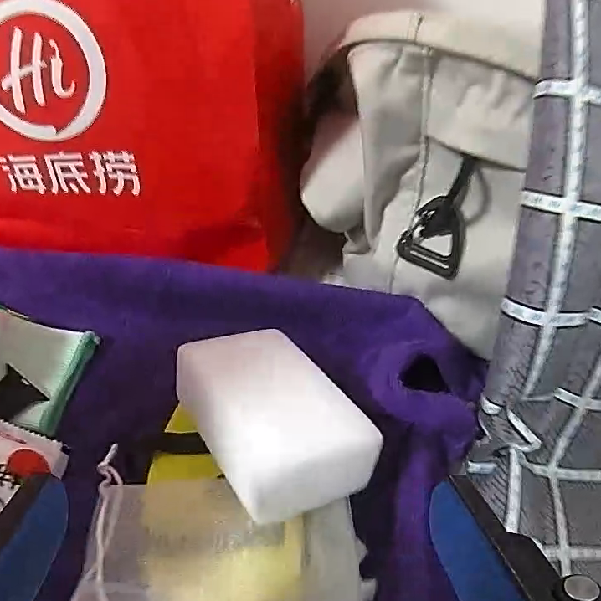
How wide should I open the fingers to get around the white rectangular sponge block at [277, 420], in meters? 0.054
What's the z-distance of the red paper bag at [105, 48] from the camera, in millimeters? 206
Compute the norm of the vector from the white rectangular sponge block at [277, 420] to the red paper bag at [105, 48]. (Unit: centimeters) 18.3
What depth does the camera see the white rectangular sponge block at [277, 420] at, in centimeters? 18.5
